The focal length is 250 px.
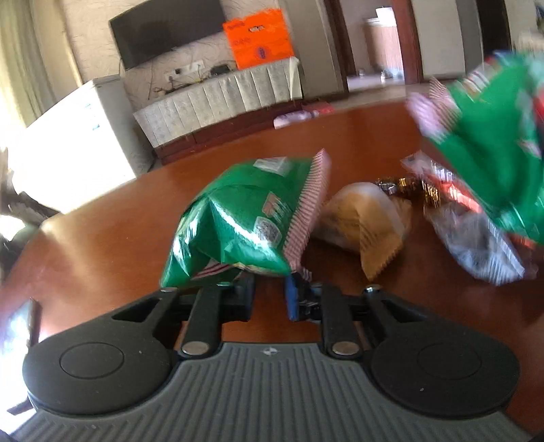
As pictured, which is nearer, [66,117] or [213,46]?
[66,117]

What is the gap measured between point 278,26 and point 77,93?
1484 mm

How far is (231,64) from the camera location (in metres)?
1.929

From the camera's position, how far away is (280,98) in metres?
1.755

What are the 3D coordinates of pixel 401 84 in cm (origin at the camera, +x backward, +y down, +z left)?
(-231.6, -144.2, -148.2)

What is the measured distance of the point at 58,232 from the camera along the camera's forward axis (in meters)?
0.383

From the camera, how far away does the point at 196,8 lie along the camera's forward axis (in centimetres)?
151.4

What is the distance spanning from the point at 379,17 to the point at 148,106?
303.7 cm

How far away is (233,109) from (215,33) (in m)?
0.764

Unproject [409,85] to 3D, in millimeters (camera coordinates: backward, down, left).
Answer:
(-2222, -1394, -1538)

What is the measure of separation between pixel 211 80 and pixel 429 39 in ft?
8.037

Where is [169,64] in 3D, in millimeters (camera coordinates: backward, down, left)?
(-1820, -1298, 890)

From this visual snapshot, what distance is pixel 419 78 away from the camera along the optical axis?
2.163 metres

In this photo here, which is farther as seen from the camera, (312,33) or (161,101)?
(312,33)

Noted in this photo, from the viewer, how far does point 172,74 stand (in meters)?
1.876

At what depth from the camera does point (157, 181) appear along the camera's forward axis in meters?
0.401

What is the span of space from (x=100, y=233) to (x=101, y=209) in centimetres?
9.9

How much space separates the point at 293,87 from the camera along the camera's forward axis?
5.555 feet

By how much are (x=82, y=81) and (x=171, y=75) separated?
95.4cm

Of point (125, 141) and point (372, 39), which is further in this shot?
point (372, 39)

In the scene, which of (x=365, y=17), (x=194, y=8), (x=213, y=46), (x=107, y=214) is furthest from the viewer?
(x=365, y=17)

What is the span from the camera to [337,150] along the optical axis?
315mm

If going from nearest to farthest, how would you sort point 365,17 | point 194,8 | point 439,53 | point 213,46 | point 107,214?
1. point 107,214
2. point 194,8
3. point 213,46
4. point 439,53
5. point 365,17
